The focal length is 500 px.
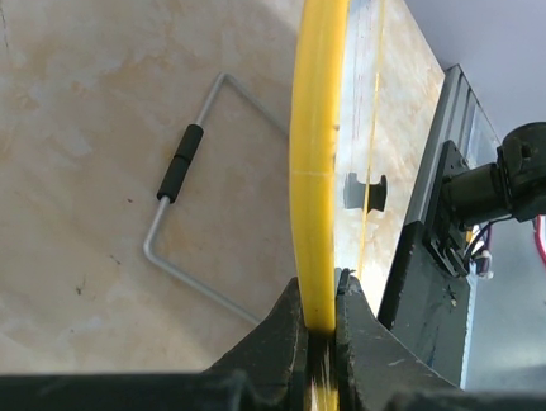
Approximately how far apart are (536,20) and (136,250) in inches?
27.01

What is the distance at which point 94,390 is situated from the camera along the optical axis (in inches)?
1.35

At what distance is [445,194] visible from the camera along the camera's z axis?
1.752 ft

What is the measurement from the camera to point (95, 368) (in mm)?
218

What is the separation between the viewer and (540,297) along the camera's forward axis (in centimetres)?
74.8

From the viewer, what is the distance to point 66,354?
21.1 centimetres

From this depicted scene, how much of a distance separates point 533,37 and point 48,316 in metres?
0.742

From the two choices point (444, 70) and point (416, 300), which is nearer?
point (416, 300)

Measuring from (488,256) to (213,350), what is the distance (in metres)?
0.452

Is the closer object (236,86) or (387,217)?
(236,86)

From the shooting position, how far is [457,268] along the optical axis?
1.695ft

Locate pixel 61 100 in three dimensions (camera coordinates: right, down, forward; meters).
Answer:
(-0.100, -0.050, 0.248)

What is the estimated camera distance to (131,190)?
0.260 metres

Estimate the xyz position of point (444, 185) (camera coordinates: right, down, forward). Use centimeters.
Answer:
(19.3, -2.2, 54.3)

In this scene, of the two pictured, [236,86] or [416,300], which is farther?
[416,300]

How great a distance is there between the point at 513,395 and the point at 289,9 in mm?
443

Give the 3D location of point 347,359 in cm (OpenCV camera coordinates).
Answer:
(1.3, 2.6, 8.1)

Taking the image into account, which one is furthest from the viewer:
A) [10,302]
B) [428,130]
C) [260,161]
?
[428,130]

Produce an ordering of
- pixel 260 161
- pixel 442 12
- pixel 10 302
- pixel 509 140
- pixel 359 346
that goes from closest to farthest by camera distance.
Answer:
1. pixel 359 346
2. pixel 10 302
3. pixel 260 161
4. pixel 509 140
5. pixel 442 12

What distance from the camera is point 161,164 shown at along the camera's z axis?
28.0cm

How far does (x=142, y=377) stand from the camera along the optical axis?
3.5 centimetres

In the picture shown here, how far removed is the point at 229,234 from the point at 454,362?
28.5 centimetres

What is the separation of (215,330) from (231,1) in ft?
0.794
